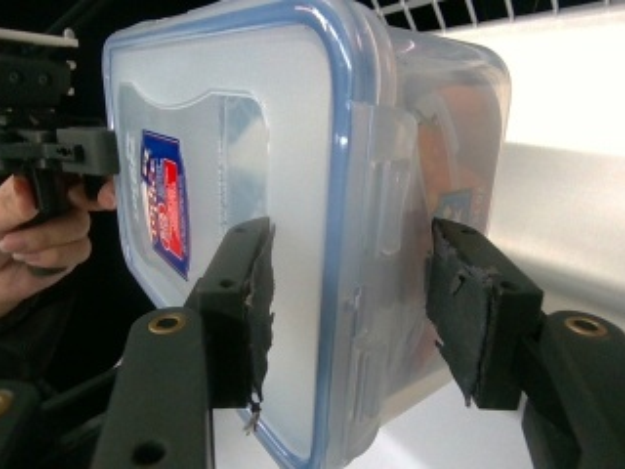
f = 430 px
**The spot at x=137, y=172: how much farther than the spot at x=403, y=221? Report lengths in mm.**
about 137mm

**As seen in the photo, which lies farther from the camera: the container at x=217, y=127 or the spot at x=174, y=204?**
the spot at x=174, y=204

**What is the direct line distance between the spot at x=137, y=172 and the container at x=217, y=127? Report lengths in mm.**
about 98mm

